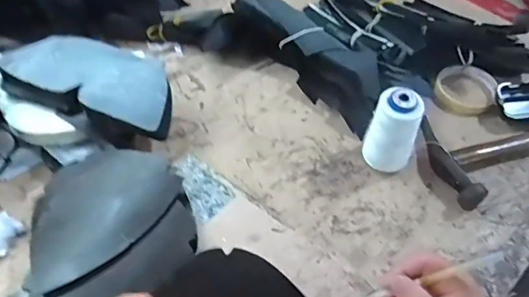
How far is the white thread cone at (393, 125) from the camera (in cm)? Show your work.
Endpoints: (407, 88), (379, 172)
Real size ≈ 10.1 cm
Apparent size = √((407 - 379)² + (172 - 88)²) = 89 px
Focal length ≈ 450 px
Depth = focal length · real size / apparent size = 450 · 10.1 / 89 = 51.1 cm
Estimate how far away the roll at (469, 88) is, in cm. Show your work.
Endpoints: (433, 86), (497, 86)
Real size ≈ 9.0 cm
Apparent size = 497 - 433 = 64 px
Depth = focal length · real size / apparent size = 450 · 9.0 / 64 = 63.3 cm
